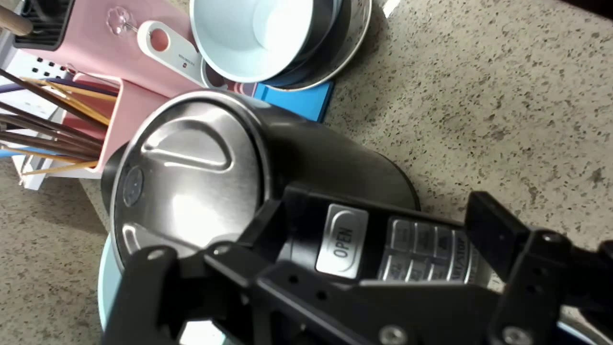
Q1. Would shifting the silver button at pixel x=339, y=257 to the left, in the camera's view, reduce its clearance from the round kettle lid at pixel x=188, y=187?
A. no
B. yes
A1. B

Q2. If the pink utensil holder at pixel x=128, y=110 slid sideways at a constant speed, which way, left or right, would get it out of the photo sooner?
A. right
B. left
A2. B

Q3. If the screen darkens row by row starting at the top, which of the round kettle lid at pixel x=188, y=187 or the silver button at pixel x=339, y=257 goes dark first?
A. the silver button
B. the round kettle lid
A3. B

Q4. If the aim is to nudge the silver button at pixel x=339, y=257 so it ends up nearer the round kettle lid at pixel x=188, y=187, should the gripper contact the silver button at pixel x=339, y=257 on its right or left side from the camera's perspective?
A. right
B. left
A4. A

